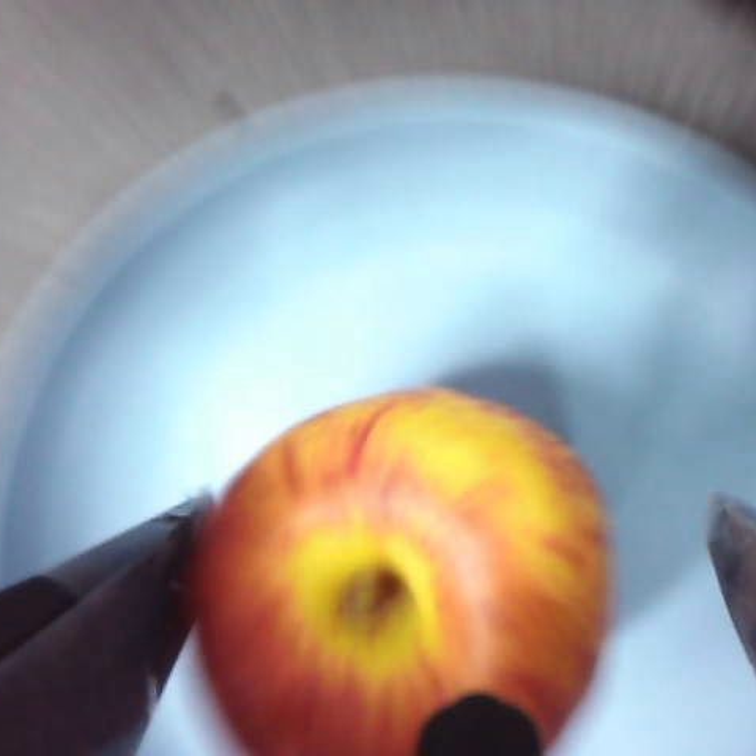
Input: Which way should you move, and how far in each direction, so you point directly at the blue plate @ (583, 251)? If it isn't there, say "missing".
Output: right 0.024m and up 0.042m
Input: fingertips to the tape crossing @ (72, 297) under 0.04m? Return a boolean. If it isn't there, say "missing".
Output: missing
